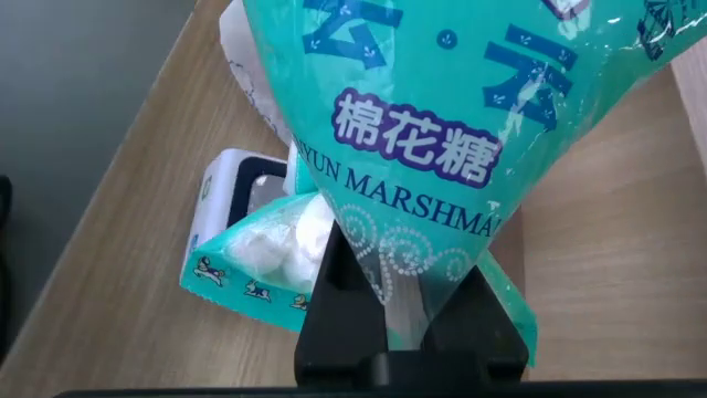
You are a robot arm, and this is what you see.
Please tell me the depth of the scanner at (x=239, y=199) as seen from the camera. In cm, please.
About 24.0 cm.
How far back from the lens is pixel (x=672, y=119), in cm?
About 38.4 cm.
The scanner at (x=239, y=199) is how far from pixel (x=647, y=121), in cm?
About 45.4 cm.
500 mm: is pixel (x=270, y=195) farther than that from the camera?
No.
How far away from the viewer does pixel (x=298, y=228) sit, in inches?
About 4.3 in.
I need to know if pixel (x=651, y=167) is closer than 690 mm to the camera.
Yes.
